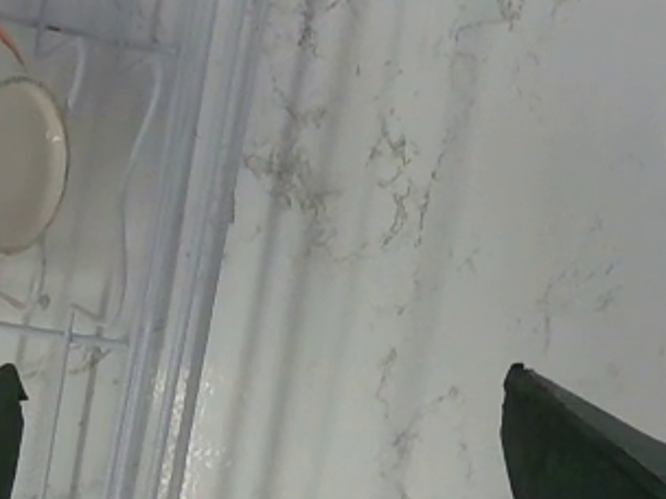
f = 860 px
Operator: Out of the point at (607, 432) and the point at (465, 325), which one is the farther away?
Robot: Of the point at (607, 432) and the point at (465, 325), the one with the larger depth is the point at (465, 325).
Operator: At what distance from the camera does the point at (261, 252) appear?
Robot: The distance from the camera to the point at (261, 252) is 34.1cm.
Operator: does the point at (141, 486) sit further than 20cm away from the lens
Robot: Yes.
